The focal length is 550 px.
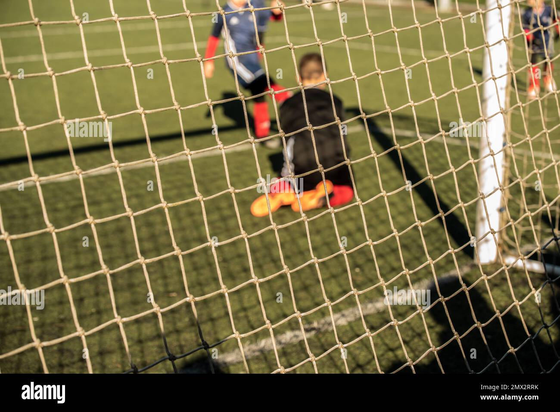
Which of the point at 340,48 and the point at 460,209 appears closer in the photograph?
the point at 460,209

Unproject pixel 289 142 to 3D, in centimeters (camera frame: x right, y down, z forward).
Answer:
(7, -48, 416)

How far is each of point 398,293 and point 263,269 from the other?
811 millimetres

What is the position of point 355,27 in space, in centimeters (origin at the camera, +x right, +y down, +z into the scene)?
(166, -392, 1210)

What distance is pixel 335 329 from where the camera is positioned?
2.51m

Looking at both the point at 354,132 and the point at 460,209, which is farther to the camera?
the point at 354,132

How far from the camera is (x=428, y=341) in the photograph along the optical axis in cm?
270

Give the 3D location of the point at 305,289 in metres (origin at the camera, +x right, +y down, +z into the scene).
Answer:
(0.14, 0.47, 3.14)

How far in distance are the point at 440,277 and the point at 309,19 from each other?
11119 millimetres

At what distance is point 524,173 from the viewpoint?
4445 millimetres

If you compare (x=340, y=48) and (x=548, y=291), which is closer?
(x=548, y=291)

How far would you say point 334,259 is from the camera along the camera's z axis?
11.3 ft

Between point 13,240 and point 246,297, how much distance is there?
1.75 m

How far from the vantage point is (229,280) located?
324 cm

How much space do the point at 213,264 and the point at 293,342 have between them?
2.97 feet

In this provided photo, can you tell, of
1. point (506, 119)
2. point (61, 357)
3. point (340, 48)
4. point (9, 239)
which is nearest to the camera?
point (9, 239)

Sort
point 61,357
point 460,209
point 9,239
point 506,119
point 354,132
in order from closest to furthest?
point 9,239
point 61,357
point 506,119
point 460,209
point 354,132

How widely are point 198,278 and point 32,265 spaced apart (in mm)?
1055

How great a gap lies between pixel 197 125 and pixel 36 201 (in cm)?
210

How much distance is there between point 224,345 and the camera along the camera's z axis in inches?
107

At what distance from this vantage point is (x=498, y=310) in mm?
2814

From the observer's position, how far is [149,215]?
404 cm

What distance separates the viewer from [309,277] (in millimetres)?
3258
